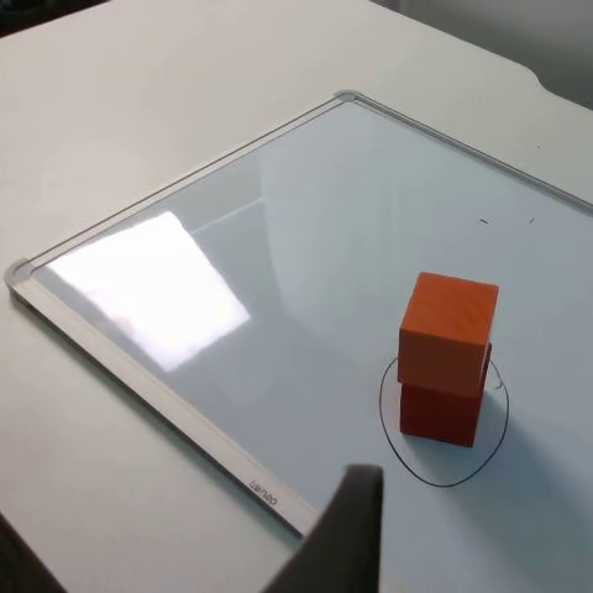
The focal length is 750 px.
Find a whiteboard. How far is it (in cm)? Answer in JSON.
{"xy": [242, 297], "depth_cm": 57.6}
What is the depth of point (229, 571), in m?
0.426
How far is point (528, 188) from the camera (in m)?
0.691
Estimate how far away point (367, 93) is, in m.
0.810
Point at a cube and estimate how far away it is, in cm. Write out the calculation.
Location: (446, 326)
Edge pixels: (434, 390), (455, 278)
Span in the image = √((455 - 434)² + (390 - 278)²) = 114 px
Actual span ≈ 6.7 cm
Distance = focal length × actual span / span in the image = 750 × 6.7 / 114 = 44.1 cm
